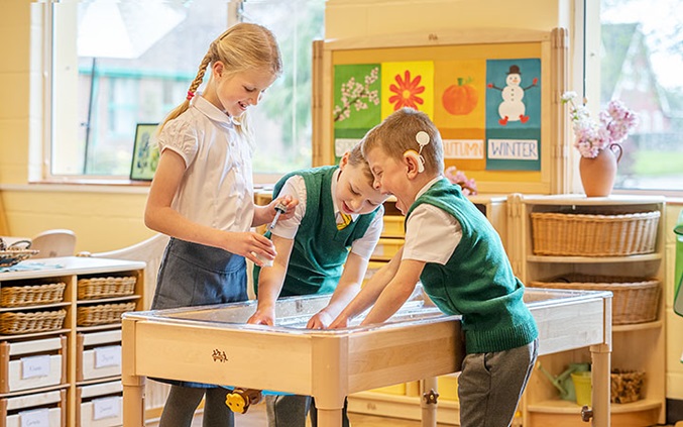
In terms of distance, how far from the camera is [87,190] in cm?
518

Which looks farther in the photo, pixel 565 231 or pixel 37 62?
pixel 37 62

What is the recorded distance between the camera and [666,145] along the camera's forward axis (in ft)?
13.9

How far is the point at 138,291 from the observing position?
12.1 feet

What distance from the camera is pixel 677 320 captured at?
3.99 metres

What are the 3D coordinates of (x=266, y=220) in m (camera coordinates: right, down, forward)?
(-0.18, 0.02, 2.42)

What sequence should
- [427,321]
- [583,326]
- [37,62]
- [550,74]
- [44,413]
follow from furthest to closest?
[37,62] > [550,74] > [44,413] > [583,326] > [427,321]

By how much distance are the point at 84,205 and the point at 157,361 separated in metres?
3.38

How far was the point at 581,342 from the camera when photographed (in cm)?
246

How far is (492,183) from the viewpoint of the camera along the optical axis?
13.8ft

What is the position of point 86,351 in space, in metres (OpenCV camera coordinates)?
(-0.88, 0.48, 3.52)

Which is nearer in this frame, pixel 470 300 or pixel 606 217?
pixel 470 300

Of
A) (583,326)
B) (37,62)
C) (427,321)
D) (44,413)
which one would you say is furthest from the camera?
(37,62)

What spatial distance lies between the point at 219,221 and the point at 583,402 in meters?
2.20

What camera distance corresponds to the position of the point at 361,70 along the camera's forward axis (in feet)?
14.5

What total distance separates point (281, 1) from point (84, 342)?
214cm

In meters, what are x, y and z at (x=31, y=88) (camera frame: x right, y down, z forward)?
(-1.64, -0.66, 5.41)

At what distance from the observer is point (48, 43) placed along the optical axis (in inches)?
215

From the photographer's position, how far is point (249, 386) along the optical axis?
6.17 feet

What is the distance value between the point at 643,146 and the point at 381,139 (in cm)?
247

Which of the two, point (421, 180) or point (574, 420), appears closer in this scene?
point (421, 180)

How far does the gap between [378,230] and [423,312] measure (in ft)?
0.75

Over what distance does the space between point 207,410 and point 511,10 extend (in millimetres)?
2500
